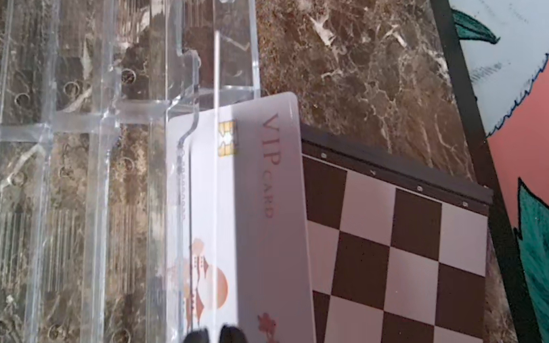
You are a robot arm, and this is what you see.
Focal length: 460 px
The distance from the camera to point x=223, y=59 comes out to 16.4 centimetres.
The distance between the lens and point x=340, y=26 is 28.9 centimetres.
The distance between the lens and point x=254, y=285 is 14.7 centimetres.
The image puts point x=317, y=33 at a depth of 28.2 centimetres.
